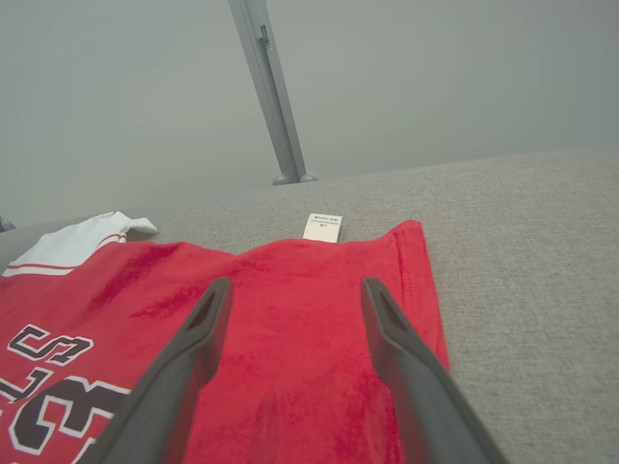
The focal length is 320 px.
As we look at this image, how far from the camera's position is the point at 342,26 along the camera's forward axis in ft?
1.686

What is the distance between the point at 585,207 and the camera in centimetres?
22.4

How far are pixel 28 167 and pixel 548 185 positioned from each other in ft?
3.533

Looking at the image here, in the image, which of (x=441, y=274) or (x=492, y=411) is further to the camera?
(x=441, y=274)

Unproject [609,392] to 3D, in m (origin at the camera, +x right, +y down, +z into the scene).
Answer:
(0.120, 0.064, 0.125)

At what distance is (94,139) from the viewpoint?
0.722 m

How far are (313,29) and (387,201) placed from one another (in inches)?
15.06

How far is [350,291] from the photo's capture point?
0.621 ft

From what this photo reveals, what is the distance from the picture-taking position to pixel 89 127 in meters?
0.703

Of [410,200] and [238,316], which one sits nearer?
[238,316]

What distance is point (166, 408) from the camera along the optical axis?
0.188 ft

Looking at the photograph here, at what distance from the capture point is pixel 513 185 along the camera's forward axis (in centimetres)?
27.0

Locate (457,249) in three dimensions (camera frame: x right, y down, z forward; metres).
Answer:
(0.095, 0.012, 0.210)

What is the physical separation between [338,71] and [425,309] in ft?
1.613

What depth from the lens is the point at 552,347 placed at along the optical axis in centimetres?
14.4

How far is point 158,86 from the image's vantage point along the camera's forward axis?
2.078 feet

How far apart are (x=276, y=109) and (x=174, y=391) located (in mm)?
628

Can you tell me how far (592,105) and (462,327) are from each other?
0.533 m

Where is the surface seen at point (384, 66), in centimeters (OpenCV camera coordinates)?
(11.8, -26.1, 53.3)

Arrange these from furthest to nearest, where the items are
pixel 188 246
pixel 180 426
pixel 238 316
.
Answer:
pixel 188 246 → pixel 238 316 → pixel 180 426

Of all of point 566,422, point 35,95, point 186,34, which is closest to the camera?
point 566,422

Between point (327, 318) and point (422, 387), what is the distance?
110 mm

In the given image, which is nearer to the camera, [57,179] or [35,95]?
[35,95]
